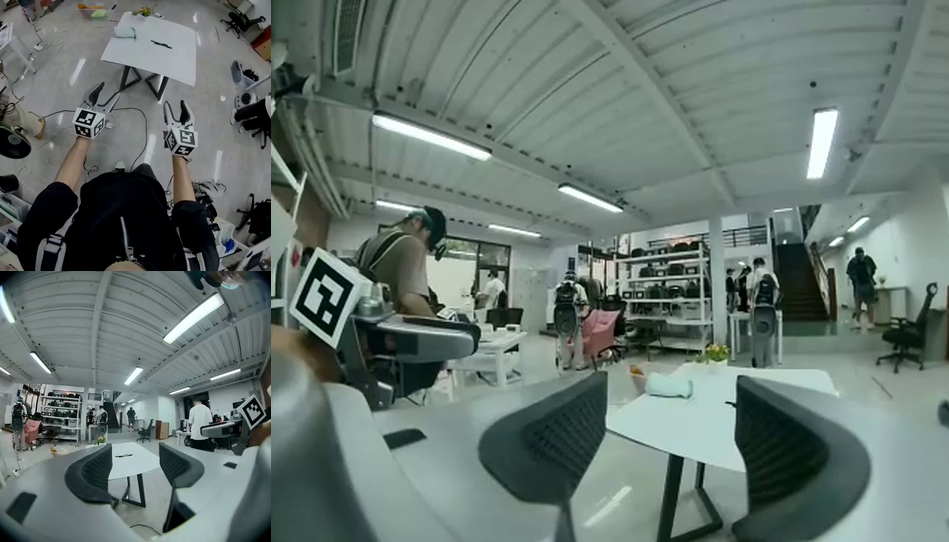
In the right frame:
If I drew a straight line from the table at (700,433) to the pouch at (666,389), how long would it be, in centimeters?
28.1 centimeters
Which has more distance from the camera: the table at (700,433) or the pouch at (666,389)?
the pouch
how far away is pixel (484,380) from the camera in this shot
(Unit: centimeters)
281.8 centimeters
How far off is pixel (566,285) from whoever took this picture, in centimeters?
340.0 centimeters
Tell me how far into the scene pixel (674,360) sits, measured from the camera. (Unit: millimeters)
3371 millimeters
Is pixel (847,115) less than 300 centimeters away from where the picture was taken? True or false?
true
